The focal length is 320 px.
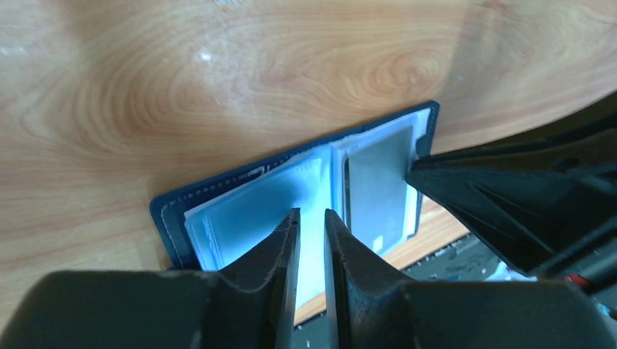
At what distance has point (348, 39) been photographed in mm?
131

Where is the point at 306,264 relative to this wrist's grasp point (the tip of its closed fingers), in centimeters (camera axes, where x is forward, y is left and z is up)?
(3.0, 0.3, -3.2)

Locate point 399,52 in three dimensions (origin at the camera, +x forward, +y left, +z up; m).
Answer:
(0.149, -0.040, 0.060)

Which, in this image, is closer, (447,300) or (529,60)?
(447,300)

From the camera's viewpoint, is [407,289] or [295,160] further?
[295,160]

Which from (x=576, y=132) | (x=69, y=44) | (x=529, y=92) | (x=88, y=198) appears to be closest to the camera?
(x=69, y=44)

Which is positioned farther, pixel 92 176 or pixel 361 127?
pixel 361 127

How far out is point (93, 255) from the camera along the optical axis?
117 millimetres

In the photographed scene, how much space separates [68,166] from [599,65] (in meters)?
0.401

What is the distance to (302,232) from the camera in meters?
0.165

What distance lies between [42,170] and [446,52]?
18.2cm

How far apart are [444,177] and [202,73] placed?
0.425 ft

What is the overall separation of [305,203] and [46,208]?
0.329ft

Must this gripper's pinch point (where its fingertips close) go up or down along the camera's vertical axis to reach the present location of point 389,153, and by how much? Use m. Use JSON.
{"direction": "up", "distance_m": 0.031}

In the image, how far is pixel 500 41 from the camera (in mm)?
189

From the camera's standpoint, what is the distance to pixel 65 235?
108mm

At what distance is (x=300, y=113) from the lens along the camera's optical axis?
0.447ft

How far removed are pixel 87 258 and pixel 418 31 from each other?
0.171 metres

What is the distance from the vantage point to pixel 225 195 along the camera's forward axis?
0.428 ft

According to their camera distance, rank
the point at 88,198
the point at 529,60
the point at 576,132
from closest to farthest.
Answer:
1. the point at 88,198
2. the point at 576,132
3. the point at 529,60

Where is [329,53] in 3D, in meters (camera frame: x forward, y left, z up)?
(0.129, -0.006, 0.051)

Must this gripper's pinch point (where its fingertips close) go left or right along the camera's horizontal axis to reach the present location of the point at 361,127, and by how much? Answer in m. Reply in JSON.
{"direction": "right", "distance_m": 0.025}

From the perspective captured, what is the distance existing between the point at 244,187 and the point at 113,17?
7.3cm

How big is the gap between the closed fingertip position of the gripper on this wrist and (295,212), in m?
0.014

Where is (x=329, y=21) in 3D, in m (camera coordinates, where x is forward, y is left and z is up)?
(0.122, -0.006, 0.061)

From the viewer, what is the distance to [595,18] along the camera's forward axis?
0.240 metres

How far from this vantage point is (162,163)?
4.49 inches
